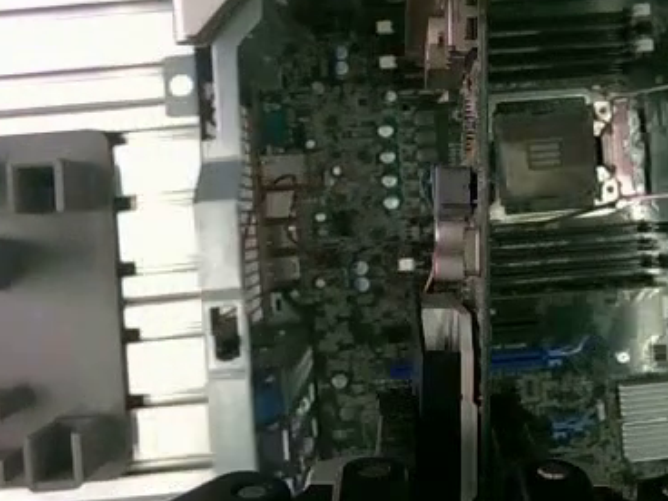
- Guess how far the gpu at (x=447, y=392) is from the lens.
- 136 millimeters
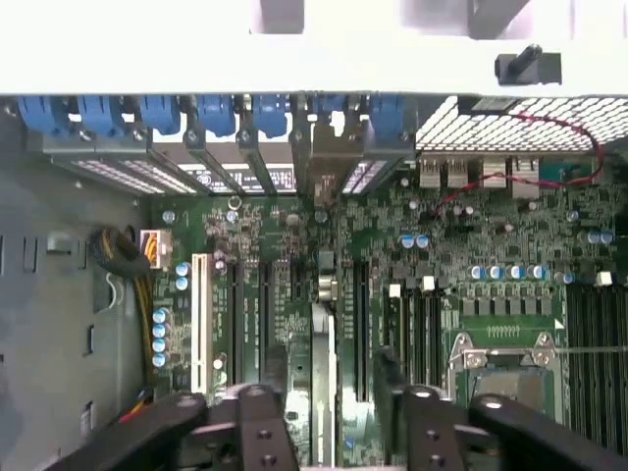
- Guess how far the processor socket at (x=500, y=358) is from the lens.
- 253 millimeters
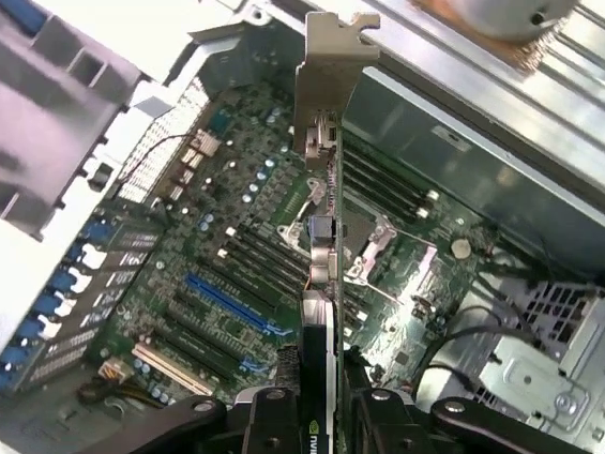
- Guess how far the motherboard at (x=227, y=197) is from the lens.
- 417 millimeters
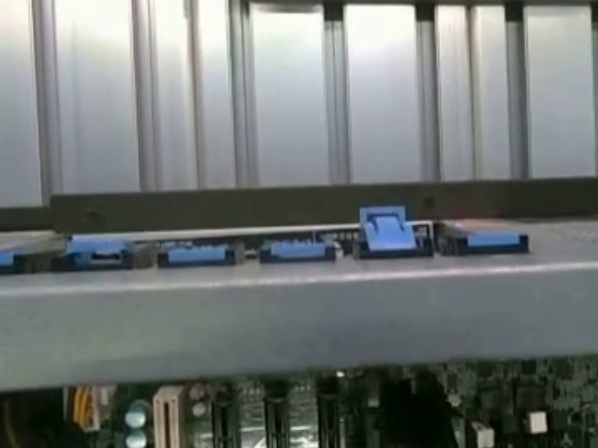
- Guess how far the spot at (x=590, y=5) is from the lens.
- 277 millimeters
